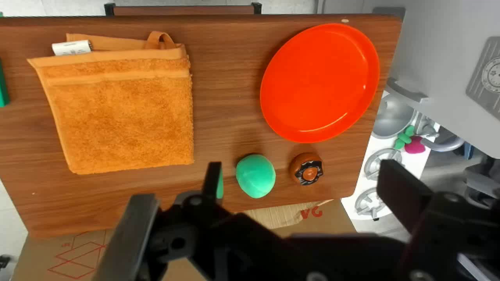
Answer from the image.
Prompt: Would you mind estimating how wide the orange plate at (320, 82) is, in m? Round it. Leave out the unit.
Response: 0.19

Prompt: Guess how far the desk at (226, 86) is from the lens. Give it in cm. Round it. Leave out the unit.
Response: 41

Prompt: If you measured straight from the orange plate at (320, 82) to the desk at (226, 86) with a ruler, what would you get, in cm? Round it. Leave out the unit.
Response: 14

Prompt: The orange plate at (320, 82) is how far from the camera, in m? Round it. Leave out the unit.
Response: 0.44

